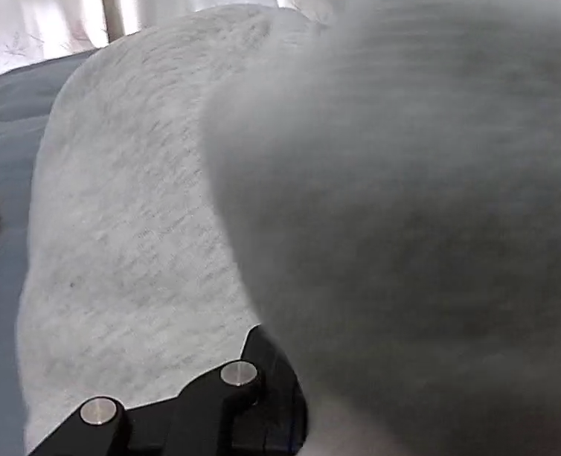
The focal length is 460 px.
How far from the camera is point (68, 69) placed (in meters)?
0.930

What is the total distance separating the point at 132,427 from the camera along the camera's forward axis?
0.238 ft

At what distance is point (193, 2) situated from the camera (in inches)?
43.47

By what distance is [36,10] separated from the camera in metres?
1.000

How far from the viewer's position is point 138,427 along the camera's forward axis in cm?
7.3

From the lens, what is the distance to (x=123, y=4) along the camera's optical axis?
1.089m

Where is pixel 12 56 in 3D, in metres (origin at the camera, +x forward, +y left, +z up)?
(1.037, 0.757, 0.436)

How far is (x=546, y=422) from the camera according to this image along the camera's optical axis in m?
0.046

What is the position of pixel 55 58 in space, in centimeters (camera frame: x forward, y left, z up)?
(103.1, 60.2, 41.6)

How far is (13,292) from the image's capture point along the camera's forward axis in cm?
38.6

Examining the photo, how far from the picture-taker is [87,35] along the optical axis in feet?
3.585

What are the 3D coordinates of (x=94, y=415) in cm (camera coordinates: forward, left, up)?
(6.8, 3.2, -3.2)
